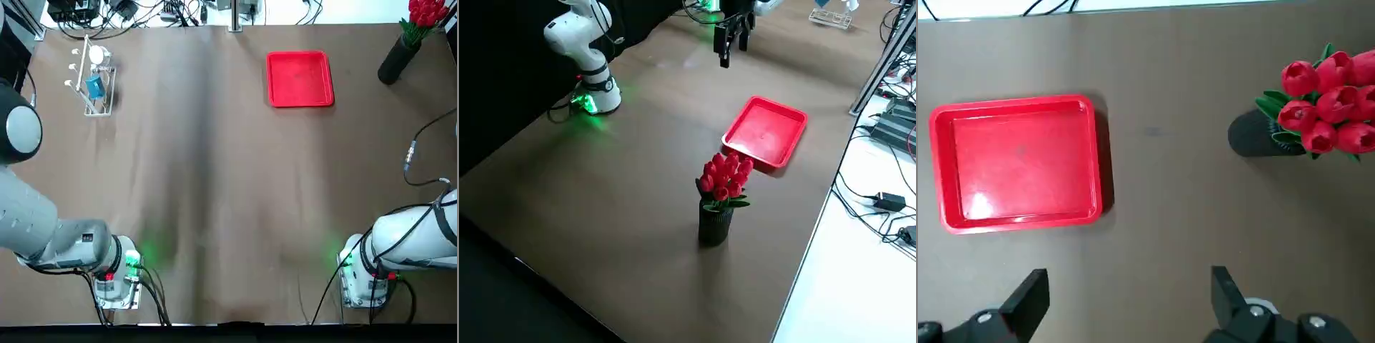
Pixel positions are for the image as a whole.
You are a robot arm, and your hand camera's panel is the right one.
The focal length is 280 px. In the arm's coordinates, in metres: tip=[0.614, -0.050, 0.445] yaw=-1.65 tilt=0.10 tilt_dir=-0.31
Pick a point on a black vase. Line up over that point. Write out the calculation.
Black vase: at (1257, 135)
Going straight down, the gripper lands at: (1139, 194)
Error right in the image ≈ 0.196 m
Error up in the image ≈ 0.110 m
Image right, in the arm's axes = (cos(yaw), sin(yaw)) = (cos(-1.65), sin(-1.65)) = (-0.079, -0.997)
Image up, in the arm's axes = (-sin(yaw), cos(yaw)) = (0.997, -0.079)
Move = error right × image right + error up × image up = 0.196 × (-0.079, -0.997) + 0.110 × (0.997, -0.079) = (0.094, -0.204) m
Goal = tip + move = (0.614, -0.050) + (0.094, -0.204) = (0.708, -0.254) m
Distance to move = √(0.094² + (-0.204)²) = 0.225 m
Lined up to begin with (within 0.02 m)? 0.225 ≥ 0.02, so no
